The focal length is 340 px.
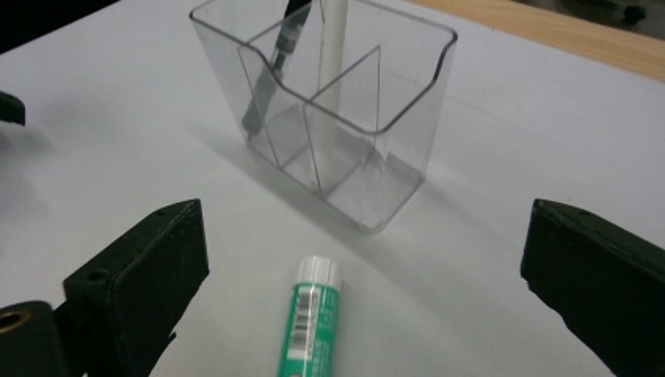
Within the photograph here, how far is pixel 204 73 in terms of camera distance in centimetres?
32.3

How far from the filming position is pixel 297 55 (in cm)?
20.8

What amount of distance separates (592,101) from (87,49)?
0.48 metres

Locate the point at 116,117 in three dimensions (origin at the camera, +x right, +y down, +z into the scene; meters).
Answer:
(-0.188, -0.063, 0.297)

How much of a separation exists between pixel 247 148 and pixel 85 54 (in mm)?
252

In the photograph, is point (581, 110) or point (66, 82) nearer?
point (581, 110)

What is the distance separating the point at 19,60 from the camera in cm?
36.8

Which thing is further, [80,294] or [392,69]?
[392,69]

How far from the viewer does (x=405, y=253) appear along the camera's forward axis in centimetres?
19.9

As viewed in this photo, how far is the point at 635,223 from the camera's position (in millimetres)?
196

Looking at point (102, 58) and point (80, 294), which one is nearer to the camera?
point (80, 294)

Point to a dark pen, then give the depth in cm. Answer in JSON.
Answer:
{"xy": [270, 71], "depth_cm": 15.8}

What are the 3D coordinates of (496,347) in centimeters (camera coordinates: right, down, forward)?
(8.1, 7.8, 16.6)

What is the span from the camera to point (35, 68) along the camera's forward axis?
0.36 meters

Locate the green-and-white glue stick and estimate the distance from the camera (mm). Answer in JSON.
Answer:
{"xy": [309, 322], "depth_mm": 157}

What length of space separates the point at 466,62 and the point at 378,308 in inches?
8.93

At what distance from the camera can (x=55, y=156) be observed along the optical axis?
10.82 inches

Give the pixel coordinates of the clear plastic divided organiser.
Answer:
(337, 118)

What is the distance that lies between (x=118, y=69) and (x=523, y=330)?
0.40 m

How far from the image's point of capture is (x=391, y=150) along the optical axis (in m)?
0.15
